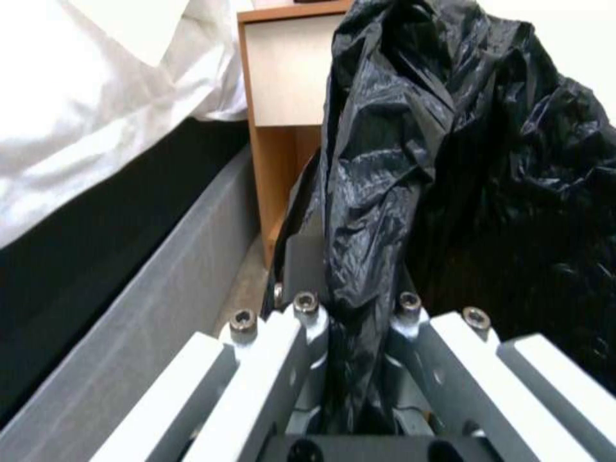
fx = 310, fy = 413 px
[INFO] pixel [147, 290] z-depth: 47 centimeters
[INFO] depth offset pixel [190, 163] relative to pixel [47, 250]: 26 centimeters
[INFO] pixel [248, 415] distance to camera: 7 centimeters
